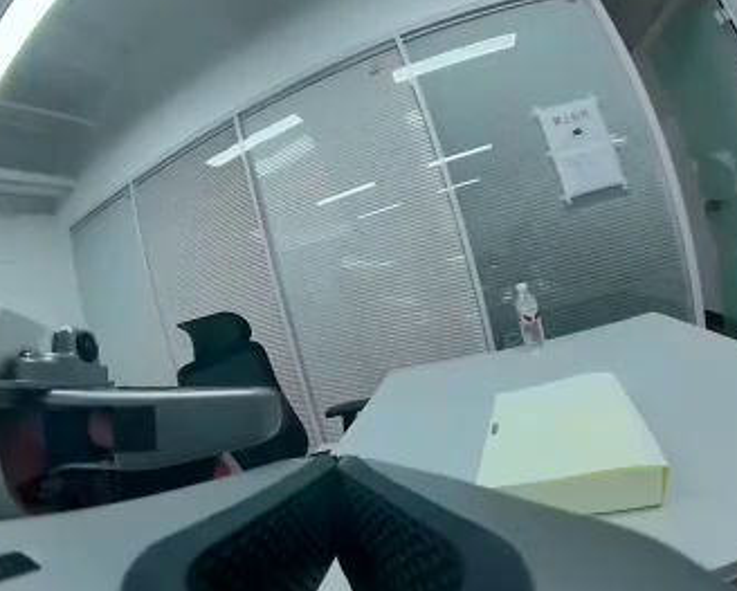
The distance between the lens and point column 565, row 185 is 1.49 m.
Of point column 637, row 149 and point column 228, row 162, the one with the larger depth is point column 228, row 162.
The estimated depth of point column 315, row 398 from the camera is 1.95 m.
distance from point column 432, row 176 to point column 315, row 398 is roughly 1.40 m
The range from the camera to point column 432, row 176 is 1.65 m.
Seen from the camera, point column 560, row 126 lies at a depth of 1.46 m.
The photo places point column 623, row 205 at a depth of 1.42 m.
